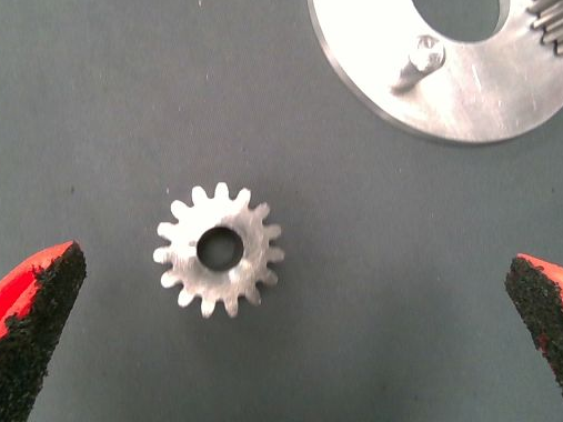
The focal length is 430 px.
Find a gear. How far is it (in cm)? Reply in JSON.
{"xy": [233, 283], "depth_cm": 13.4}
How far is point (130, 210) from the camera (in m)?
0.16
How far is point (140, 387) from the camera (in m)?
0.15
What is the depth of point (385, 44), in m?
0.18
